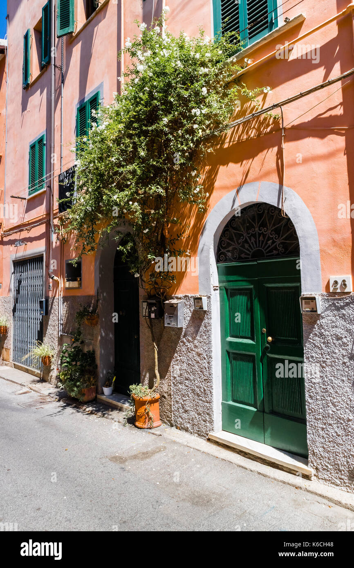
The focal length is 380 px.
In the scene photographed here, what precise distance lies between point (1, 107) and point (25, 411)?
10.5 metres

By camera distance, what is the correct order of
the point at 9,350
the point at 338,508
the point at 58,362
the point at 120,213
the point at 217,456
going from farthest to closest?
1. the point at 9,350
2. the point at 58,362
3. the point at 120,213
4. the point at 217,456
5. the point at 338,508

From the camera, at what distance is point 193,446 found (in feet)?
16.6

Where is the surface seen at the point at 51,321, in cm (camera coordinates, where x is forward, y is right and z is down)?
(929, -310, 93)

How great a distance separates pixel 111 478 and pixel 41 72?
10.4m

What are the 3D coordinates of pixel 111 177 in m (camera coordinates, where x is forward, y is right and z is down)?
(5.60, -0.98, -1.59)

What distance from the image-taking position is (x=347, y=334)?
3.76 m

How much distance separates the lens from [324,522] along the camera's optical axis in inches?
133

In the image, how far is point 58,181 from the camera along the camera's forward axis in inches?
362

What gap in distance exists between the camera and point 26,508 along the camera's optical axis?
375 cm

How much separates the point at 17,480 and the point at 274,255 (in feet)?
13.3

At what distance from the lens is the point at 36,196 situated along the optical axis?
405 inches

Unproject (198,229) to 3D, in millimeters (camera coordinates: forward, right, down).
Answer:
(5480, 307, -802)

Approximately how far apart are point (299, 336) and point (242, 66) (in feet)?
11.9

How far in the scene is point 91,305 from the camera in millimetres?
7781

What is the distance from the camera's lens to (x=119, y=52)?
6.31m

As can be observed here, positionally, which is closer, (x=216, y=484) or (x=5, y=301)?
(x=216, y=484)

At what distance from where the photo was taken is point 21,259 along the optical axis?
1106 centimetres

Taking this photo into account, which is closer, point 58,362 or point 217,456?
point 217,456

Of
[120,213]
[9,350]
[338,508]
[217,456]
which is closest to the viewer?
[338,508]

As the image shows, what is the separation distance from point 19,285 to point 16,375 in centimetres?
264

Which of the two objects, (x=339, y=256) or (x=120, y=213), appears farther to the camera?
(x=120, y=213)

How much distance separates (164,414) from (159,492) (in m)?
1.88
